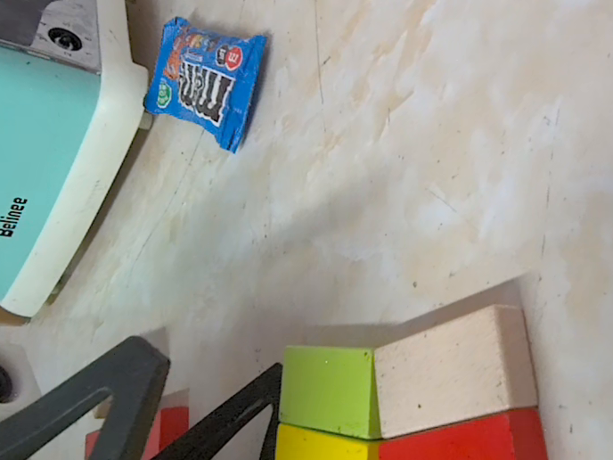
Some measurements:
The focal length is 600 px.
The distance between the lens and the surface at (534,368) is 18.0 cm.
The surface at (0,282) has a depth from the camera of 58.5 cm.
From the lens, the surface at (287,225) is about 31.9 cm away.
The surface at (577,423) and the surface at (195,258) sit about 28.0 cm from each other.
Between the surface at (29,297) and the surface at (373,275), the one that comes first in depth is the surface at (373,275).
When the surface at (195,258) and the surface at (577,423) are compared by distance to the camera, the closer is the surface at (577,423).
